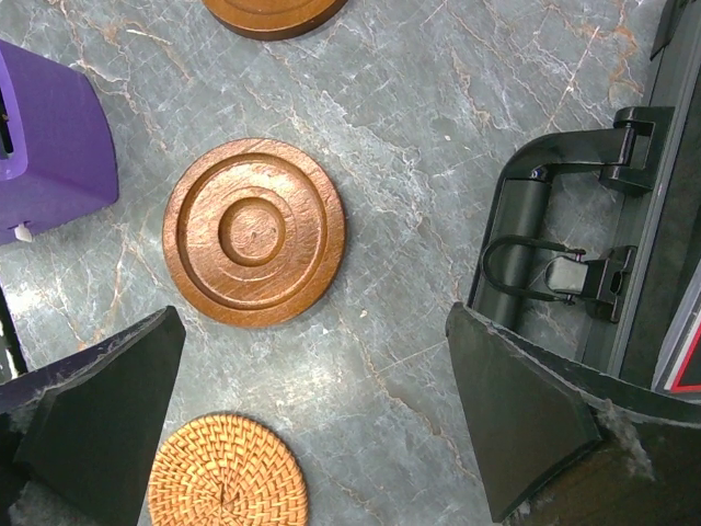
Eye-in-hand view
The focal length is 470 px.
Does the spot at (76, 343) lie beyond 9 in of the camera?
[a] No [b] Yes
b
Distance of the spot at (108, 90) from the lens?
[a] 5.6 in [b] 11.7 in [c] 2.7 in [d] 24.4 in
b
depth of the spot at (52, 467)
[a] 4.9 in [b] 2.9 in
b
